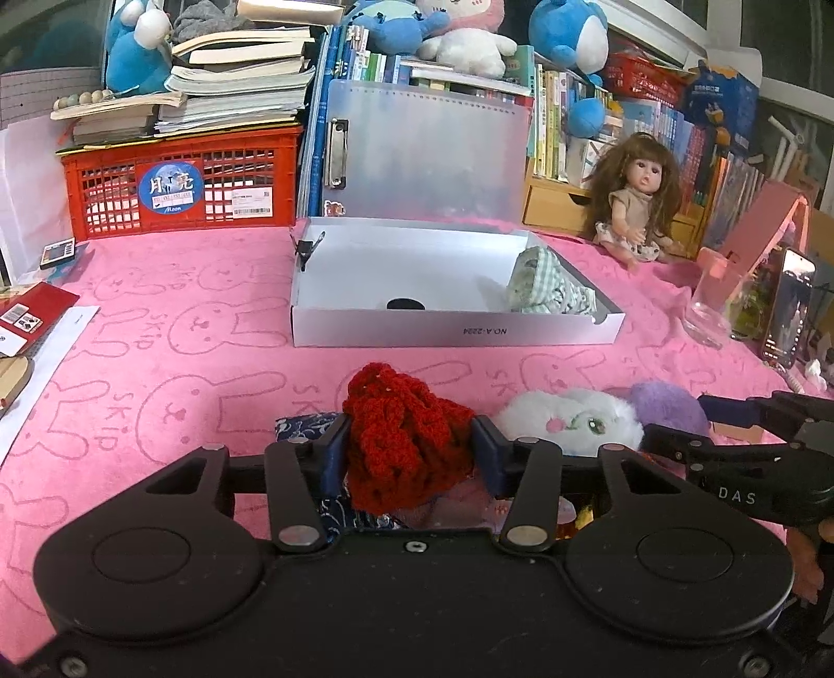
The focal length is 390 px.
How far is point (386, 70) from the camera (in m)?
0.490
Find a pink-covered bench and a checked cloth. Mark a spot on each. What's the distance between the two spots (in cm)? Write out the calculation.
Pink-covered bench: pixel (209, 324), depth: about 30.0 cm
Checked cloth: pixel (548, 287), depth: about 30.9 cm
Gap in the image plane: about 28.7 cm
Depth gap = 30.9 - 30.0 = 0.9 cm
Total distance = sqrt(gap in the image plane^2 + depth gap^2) = sqrt(28.7^2 + 0.9^2) = 28.7 cm
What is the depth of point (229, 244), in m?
0.450
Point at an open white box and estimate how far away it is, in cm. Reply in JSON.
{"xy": [454, 334], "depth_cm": 30.8}
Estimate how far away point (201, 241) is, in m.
0.449
